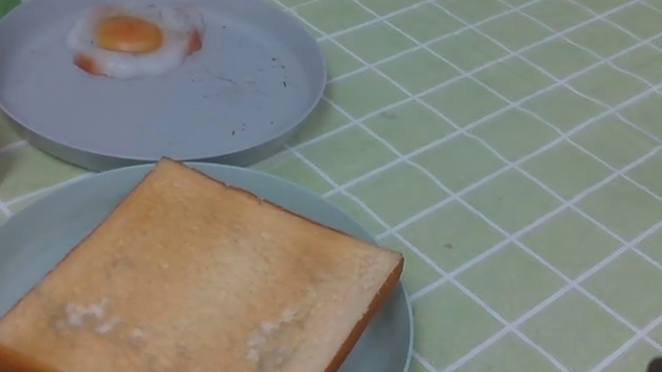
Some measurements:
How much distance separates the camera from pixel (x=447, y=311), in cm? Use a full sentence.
From the lens, pixel (x=447, y=311) is about 45.4cm away.
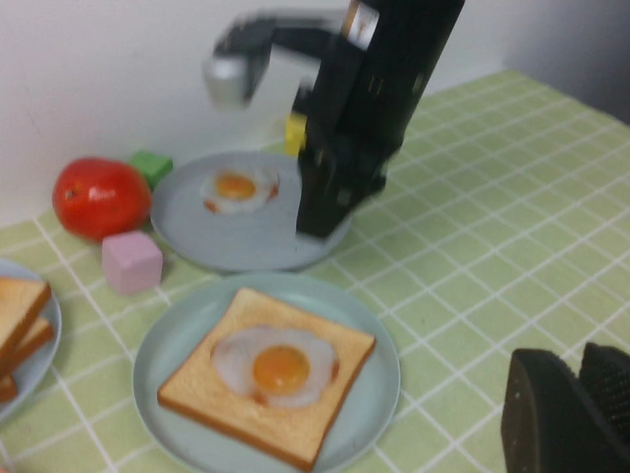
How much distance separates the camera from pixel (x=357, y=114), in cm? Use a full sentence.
From the lens, pixel (x=357, y=114) is about 33.7cm away.
